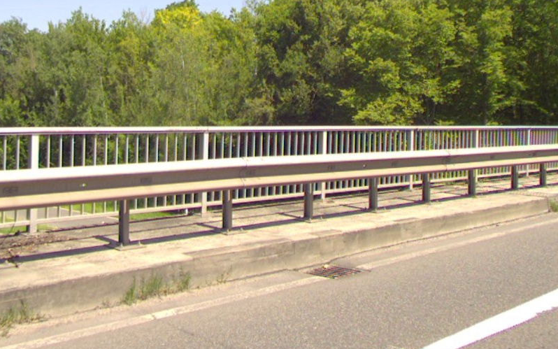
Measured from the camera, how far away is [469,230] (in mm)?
9454

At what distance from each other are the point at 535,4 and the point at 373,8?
480 inches

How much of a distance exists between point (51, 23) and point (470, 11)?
4341 centimetres

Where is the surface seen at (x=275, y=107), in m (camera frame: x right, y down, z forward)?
(-0.32, -4.64, 50.13)

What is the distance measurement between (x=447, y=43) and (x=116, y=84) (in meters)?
36.2

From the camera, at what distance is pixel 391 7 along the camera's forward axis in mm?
38661

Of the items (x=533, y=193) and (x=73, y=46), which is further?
(x=73, y=46)

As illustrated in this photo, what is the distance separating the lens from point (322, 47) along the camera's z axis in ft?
139

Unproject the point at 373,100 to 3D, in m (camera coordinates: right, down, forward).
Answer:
(4.77, -3.79, 37.62)

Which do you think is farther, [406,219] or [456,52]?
[456,52]

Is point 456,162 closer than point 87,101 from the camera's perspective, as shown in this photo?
Yes

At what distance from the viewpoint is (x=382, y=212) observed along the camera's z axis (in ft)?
29.5

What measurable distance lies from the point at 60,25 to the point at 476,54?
43.8 meters

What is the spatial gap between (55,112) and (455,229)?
5956 cm

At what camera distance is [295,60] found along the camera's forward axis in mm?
43044

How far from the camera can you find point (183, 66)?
48197mm

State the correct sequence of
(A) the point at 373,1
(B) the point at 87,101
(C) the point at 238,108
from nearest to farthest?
(A) the point at 373,1 → (C) the point at 238,108 → (B) the point at 87,101

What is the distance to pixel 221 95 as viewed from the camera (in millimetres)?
46350

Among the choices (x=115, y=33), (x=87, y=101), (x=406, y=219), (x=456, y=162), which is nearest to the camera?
(x=406, y=219)

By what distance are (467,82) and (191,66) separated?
1759cm

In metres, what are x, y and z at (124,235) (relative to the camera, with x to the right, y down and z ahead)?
(-9.17, 3.49, 40.62)

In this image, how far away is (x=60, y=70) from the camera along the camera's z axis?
216 feet

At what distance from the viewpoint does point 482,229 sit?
9604 millimetres
